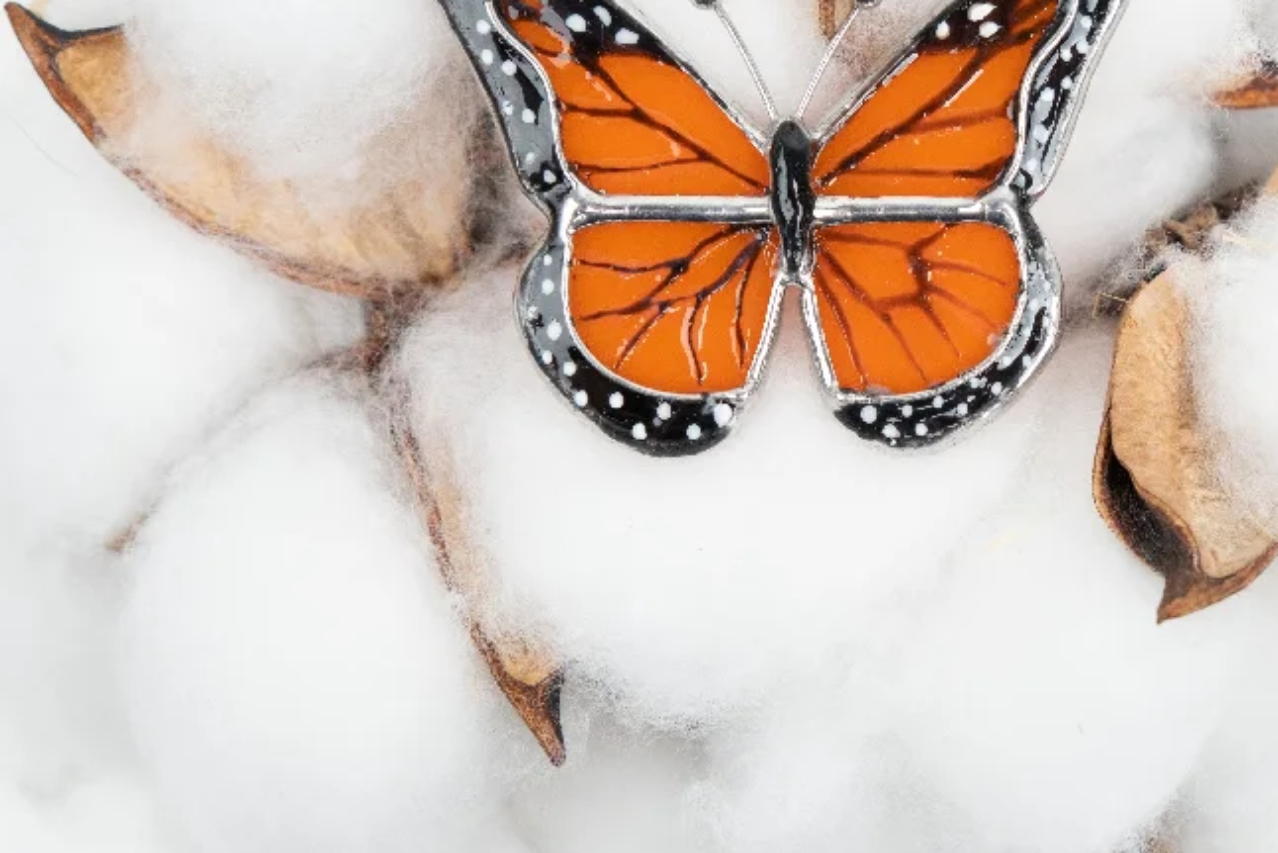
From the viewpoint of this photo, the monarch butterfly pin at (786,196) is 189 millimeters away.
